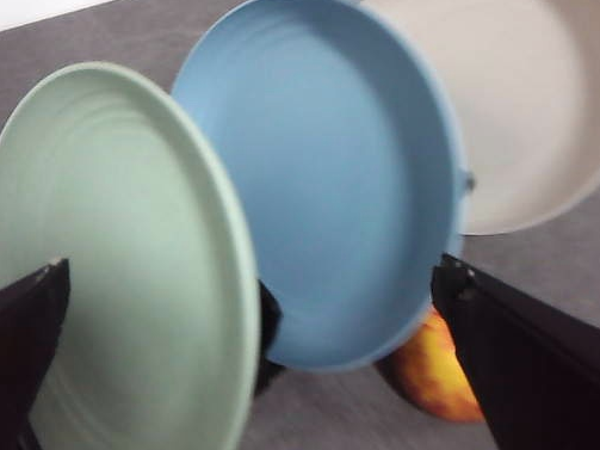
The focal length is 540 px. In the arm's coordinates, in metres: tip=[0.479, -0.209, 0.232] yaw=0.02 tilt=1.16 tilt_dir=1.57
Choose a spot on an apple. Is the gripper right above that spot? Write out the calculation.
Apple: at (435, 374)
Going straight down, the gripper lands at: (241, 415)
Error right in the image ≈ 0.105 m
Error up in the image ≈ 0.054 m
Image right, in the arm's axes = (cos(yaw), sin(yaw)) = (cos(0.02), sin(0.02)) = (1.000, 0.020)
Image up, in the arm's axes = (-sin(yaw), cos(yaw)) = (-0.020, 1.000)
Move = error right × image right + error up × image up = 0.105 × (1.000, 0.020) + 0.054 × (-0.020, 1.000) = (0.104, 0.056) m
Target = tip + move = (0.479, -0.209) + (0.104, 0.056) = (0.583, -0.153) m
Distance to move = √(0.104² + 0.056²) = 0.118 m
Lined up (within 0.02 m)? 0.118 ≥ 0.02, so no
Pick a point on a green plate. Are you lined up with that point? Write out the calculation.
Green plate: at (109, 259)
Going straight down, the gripper lands at: (241, 415)
Error right in the image ≈ -0.063 m
Error up in the image ≈ 0.075 m
Image right, in the arm's axes = (cos(yaw), sin(yaw)) = (cos(0.02), sin(0.02)) = (1.000, 0.020)
Image up, in the arm's axes = (-sin(yaw), cos(yaw)) = (-0.020, 1.000)
Move = error right × image right + error up × image up = -0.063 × (1.000, 0.020) + 0.075 × (-0.020, 1.000) = (-0.065, 0.074) m
Target = tip + move = (0.479, -0.209) + (-0.065, 0.074) = (0.414, -0.135) m
Distance to move = √((-0.065)² + 0.074²) = 0.098 m
Lined up (within 0.02 m)? 0.098 ≥ 0.02, so no
